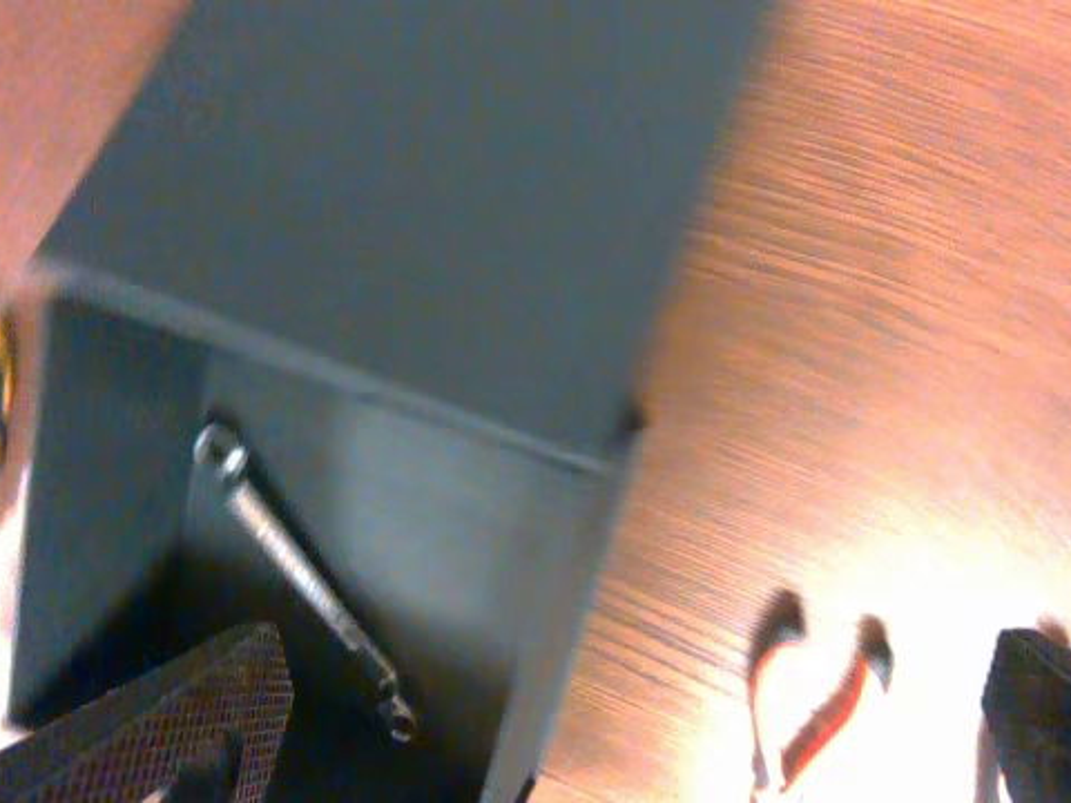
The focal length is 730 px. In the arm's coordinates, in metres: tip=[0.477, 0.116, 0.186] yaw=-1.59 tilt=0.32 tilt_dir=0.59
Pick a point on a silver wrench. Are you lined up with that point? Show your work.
Silver wrench: at (219, 453)
Where the gripper would land: (730, 406)
Error right in the picture ≈ -0.230 m
Error up in the picture ≈ -0.030 m
Picture right, in the arm's axes = (cos(yaw), sin(yaw)) = (cos(-1.59), sin(-1.59)) = (-0.019, -1.000)
Picture up, in the arm's axes = (-sin(yaw), cos(yaw)) = (1.000, -0.019)
Move = error right × picture right + error up × picture up = -0.230 × (-0.019, -1.000) + (-0.030) × (1.000, -0.019) = (-0.026, 0.231) m
Goal = tip + move = (0.477, 0.116) + (-0.026, 0.231) = (0.451, 0.347) m
Length of the move = √((-0.026)² + 0.231²) = 0.232 m
Lined up (within 0.02 m)? 0.232 ≥ 0.02, so no
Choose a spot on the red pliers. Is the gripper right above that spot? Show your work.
Red pliers: at (788, 750)
Where the gripper would land: (730, 406)
Error right in the picture ≈ 0.029 m
Error up in the picture ≈ -0.145 m
Picture right, in the arm's axes = (cos(yaw), sin(yaw)) = (cos(-1.59), sin(-1.59)) = (-0.019, -1.000)
Picture up, in the arm's axes = (-sin(yaw), cos(yaw)) = (1.000, -0.019)
Move = error right × picture right + error up × picture up = 0.029 × (-0.019, -1.000) + (-0.145) × (1.000, -0.019) = (-0.146, -0.026) m
Goal = tip + move = (0.477, 0.116) + (-0.146, -0.026) = (0.331, 0.090) m
Length of the move = √((-0.146)² + (-0.026)²) = 0.148 m
Lined up (within 0.02 m)? 0.148 ≥ 0.02, so no
